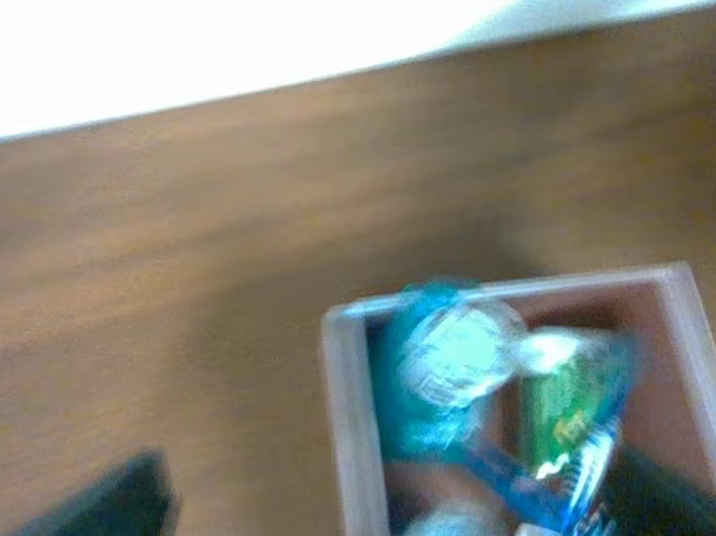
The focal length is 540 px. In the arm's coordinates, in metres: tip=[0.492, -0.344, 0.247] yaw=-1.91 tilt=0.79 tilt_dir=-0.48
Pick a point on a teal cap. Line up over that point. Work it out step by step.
Teal cap: pixel (438, 360)
Going straight down, the gripper lands at: (334, 467)
Error right in the picture ≈ 0.025 m
Error up in the picture ≈ 0.034 m
Picture right, in the arm's axes = (cos(yaw), sin(yaw)) = (cos(-1.91), sin(-1.91)) = (-0.333, -0.943)
Picture up, in the arm's axes = (-sin(yaw), cos(yaw)) = (0.943, -0.333)
Move = error right × picture right + error up × picture up = 0.025 × (-0.333, -0.943) + 0.034 × (0.943, -0.333) = (0.024, -0.035) m
Target = tip + move = (0.492, -0.344) + (0.024, -0.035) = (0.516, -0.379) m
Distance to move = √(0.024² + (-0.035)²) = 0.042 m
Lined up to begin with (within 0.02 m)? 0.042 ≥ 0.02, so no
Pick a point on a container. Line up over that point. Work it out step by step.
Container: pixel (355, 467)
Going straight down, the gripper lands at: (334, 467)
Error right in the picture ≈ 0.006 m
Error up in the picture ≈ 0.000 m
Picture right, in the arm's axes = (cos(yaw), sin(yaw)) = (cos(-1.91), sin(-1.91)) = (-0.333, -0.943)
Picture up, in the arm's axes = (-sin(yaw), cos(yaw)) = (0.943, -0.333)
Move = error right × picture right + error up × picture up = 0.006 × (-0.333, -0.943) + 0.000 × (0.943, -0.333) = (-0.002, -0.006) m
Target = tip + move = (0.492, -0.344) + (-0.002, -0.006) = (0.490, -0.350) m
Distance to move = √((-0.002)² + (-0.006)²) = 0.006 m
Lined up to begin with (within 0.02 m)? 0.006 < 0.02, so yes
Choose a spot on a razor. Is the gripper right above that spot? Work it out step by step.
Razor: pixel (504, 474)
Going straight down, the gripper lands at: (334, 467)
Error right in the picture ≈ 0.107 m
Error up in the picture ≈ -0.004 m
Picture right, in the arm's axes = (cos(yaw), sin(yaw)) = (cos(-1.91), sin(-1.91)) = (-0.333, -0.943)
Picture up, in the arm's axes = (-sin(yaw), cos(yaw)) = (0.943, -0.333)
Move = error right × picture right + error up × picture up = 0.107 × (-0.333, -0.943) + (-0.004) × (0.943, -0.333) = (-0.039, -0.100) m
Target = tip + move = (0.492, -0.344) + (-0.039, -0.100) = (0.453, -0.444) m
Distance to move = √((-0.039)² + (-0.100)²) = 0.107 m
Lined up (within 0.02 m)? 0.107 ≥ 0.02, so no
